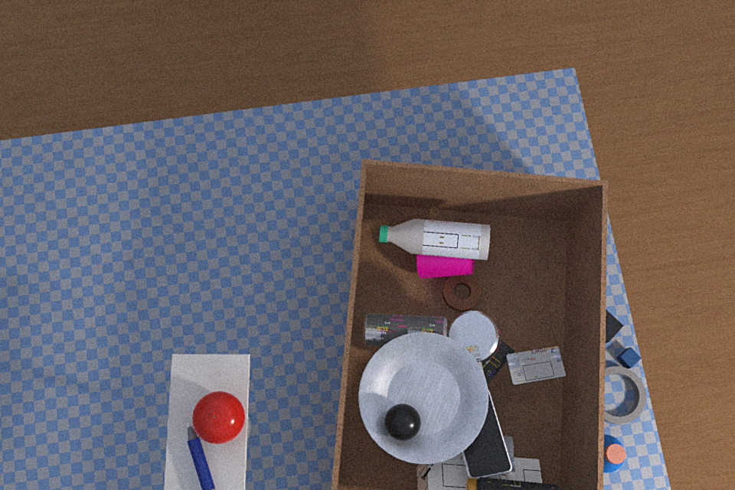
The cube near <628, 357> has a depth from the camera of 1.4 m.
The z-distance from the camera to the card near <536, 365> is 1.3 m.
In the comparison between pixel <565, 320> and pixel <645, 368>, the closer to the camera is pixel <565, 320>.
